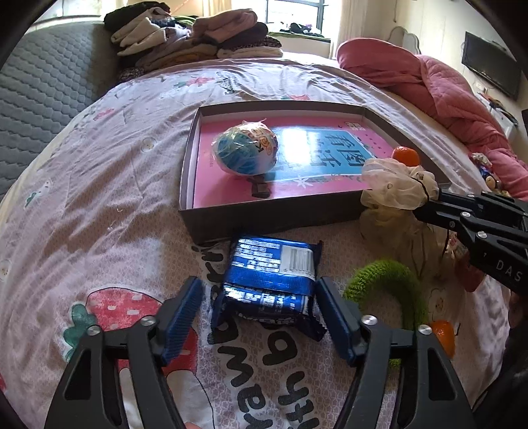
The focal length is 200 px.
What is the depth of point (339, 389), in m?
0.090
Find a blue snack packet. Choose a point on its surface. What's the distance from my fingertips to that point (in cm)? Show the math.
Where the fingertips would meet: at (260, 279), depth ≈ 13.1 cm
Blue snack packet: at (268, 285), depth ≈ 10.8 cm
Ahead = object depth - fingertip depth = 10.8 - 13.1 = -2.3 cm
Right of the fingertips ≈ 0.4 cm
Down from the fingertips ≈ -0.3 cm
Total distance = √(ahead² + right² + down²) = √((-2.3)² + 0.4² + (-0.3)²) = 2.4 cm
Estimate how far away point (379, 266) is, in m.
0.111
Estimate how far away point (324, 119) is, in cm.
30.2
